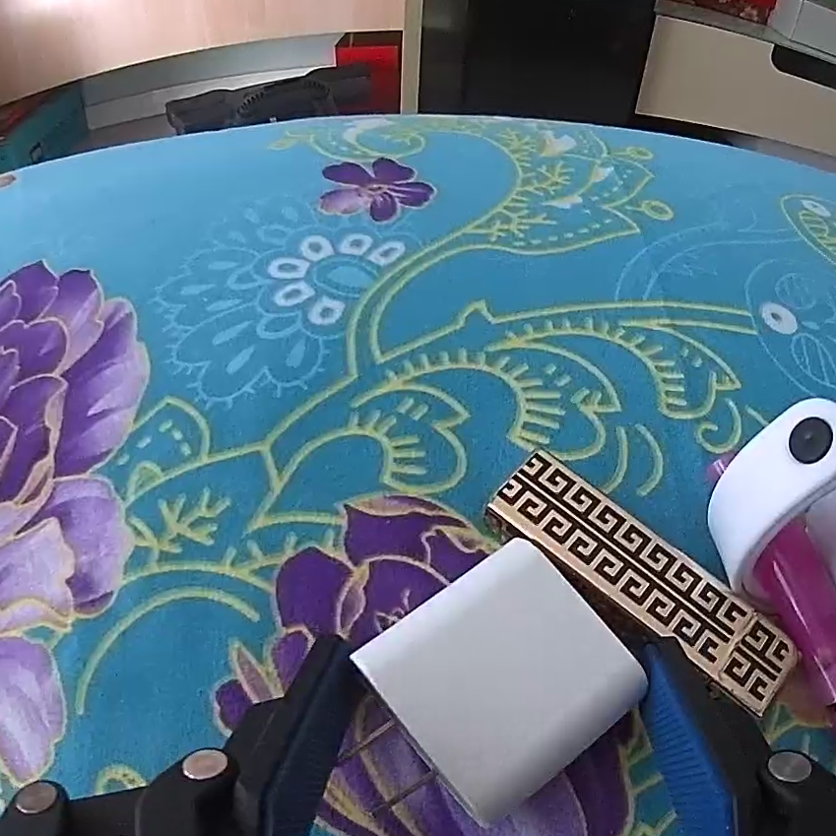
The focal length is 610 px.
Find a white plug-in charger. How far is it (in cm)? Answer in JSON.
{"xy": [504, 676], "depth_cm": 10.6}
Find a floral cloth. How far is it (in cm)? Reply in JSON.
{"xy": [44, 481], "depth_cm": 13.9}
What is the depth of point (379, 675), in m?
0.104
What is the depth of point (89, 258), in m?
0.187
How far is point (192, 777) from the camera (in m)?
0.070
